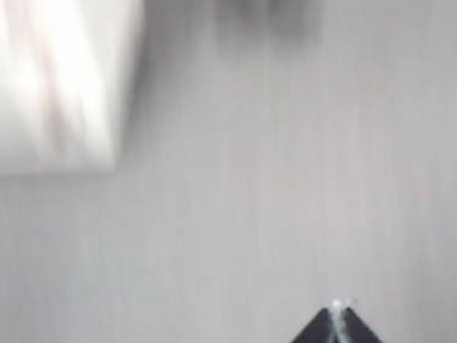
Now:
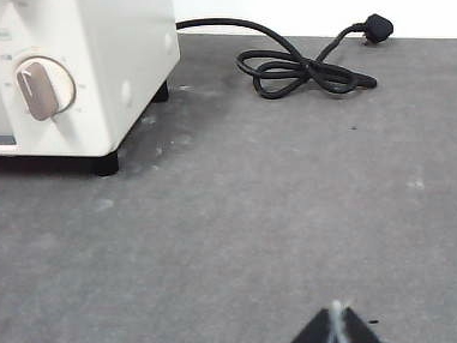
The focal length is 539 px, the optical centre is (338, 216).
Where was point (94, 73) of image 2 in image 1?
[97, 88]
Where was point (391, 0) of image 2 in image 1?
out of view
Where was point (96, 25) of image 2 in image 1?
[94, 48]
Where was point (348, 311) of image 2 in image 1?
on the gripper
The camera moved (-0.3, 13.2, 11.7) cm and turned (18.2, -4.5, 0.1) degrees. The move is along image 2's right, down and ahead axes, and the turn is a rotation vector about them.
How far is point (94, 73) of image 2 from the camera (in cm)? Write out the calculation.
Same point in image 1: (97, 88)
Lens distortion: small
With the camera's turn undone = (97, 88) rotated by (-18.2, 4.5, -0.1) degrees = (151, 263)
Parallax in y = 263 − 73 = 190 px
Pixels from centre = 263 − 216 = 47 px
Depth = (focal length × move down − pixels from centre × move ahead) ÷ parallax = (539 × 13.2 − 47 × 11.7) ÷ 190 = (7114.8 − 549.9) ÷ 190 = 6564.9 ÷ 190 = 34.6 cm
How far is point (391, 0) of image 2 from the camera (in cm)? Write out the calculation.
Same point in image 1: out of view, so can't triangulate
Depth ≈ 70.7 cm
